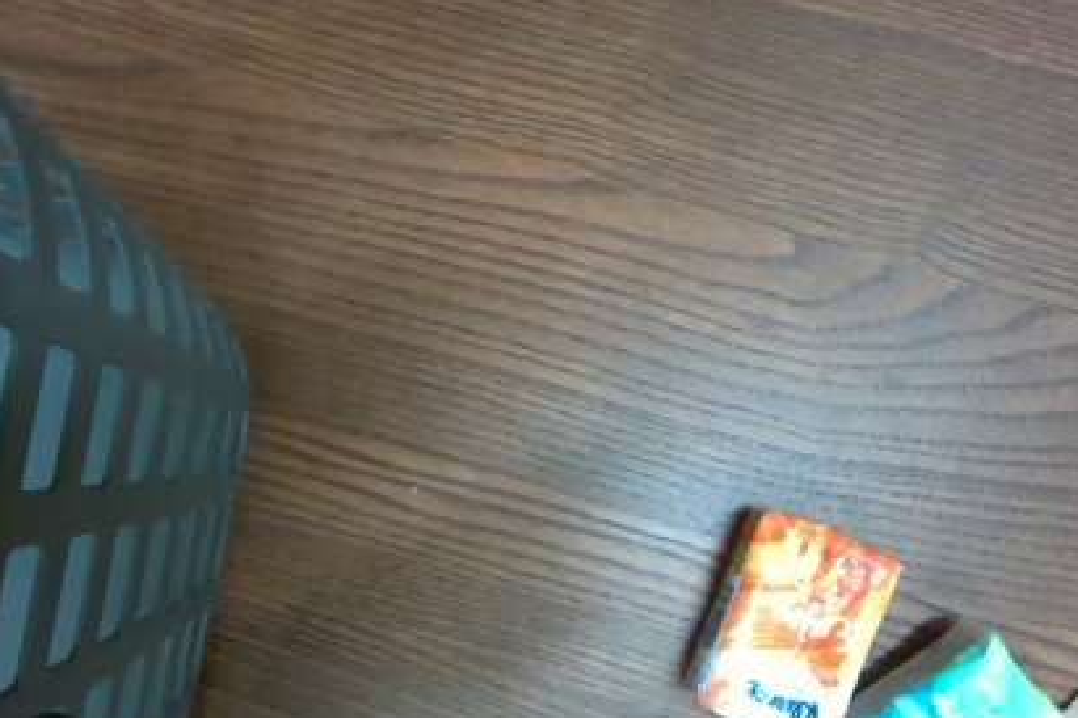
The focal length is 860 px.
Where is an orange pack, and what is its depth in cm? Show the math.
Location: (811, 583)
Opposite edges: (718, 598), (864, 655)
Apparent span = √((864 − 718)² + (655 − 598)²) = 157 px
True span ≈ 5.5 cm
Distance = focal length × true span / apparent span = 860 × 5.5 / 157 = 30.1 cm
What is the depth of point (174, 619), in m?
0.270
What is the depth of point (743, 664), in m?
0.306
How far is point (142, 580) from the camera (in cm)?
22.8
